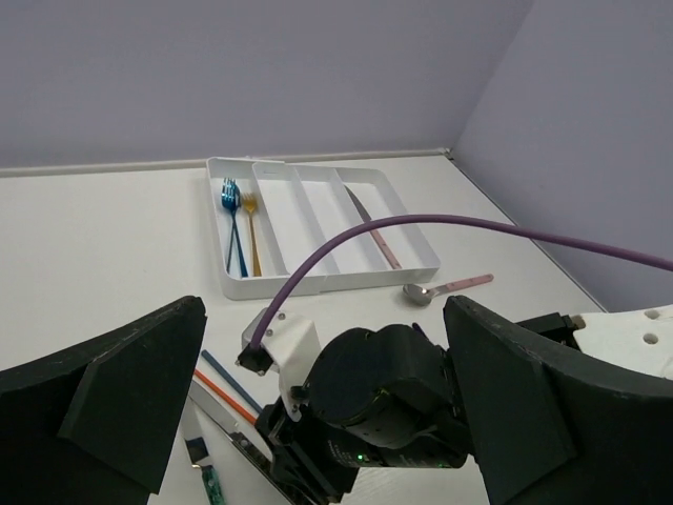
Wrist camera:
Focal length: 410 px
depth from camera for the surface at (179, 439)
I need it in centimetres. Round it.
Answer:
41 cm.
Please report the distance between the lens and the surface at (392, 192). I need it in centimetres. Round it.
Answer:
79 cm.
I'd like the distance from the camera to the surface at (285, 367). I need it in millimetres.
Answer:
294 mm.
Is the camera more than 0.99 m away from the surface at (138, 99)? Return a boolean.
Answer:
False
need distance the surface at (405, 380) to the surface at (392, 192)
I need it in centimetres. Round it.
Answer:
61 cm.
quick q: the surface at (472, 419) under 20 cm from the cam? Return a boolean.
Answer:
True
